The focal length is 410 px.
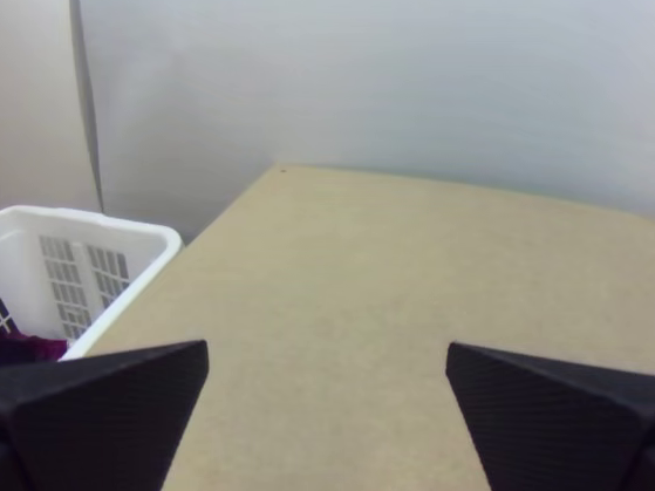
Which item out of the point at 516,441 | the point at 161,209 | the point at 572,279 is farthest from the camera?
the point at 161,209

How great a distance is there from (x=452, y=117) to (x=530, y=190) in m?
0.162

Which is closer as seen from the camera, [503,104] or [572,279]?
[572,279]

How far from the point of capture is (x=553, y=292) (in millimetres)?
336

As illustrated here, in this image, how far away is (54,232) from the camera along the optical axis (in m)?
0.497

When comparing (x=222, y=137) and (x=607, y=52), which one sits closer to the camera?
(x=607, y=52)

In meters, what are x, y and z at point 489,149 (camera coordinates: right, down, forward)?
(0.233, -0.139, 0.540)

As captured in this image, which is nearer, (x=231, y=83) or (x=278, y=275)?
(x=278, y=275)

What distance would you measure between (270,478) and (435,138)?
1.606 feet

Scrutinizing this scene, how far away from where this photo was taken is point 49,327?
578 mm

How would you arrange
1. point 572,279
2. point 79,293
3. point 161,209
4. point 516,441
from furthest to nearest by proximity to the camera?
point 161,209, point 79,293, point 572,279, point 516,441

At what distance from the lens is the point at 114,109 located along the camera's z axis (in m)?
0.636

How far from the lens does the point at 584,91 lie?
464mm

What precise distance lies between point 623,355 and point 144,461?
13.52 inches

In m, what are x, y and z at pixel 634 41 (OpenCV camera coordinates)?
(0.442, -0.295, 0.400)

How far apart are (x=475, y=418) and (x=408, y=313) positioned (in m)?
0.231

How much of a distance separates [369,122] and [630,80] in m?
0.410

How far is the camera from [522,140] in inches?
20.56

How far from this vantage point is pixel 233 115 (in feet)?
1.945

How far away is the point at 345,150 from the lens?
586 mm

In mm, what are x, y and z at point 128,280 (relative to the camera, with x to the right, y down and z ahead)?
(-262, 46, 486)

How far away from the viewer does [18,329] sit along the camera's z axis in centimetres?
53.3

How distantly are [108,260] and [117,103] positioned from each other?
1.062ft
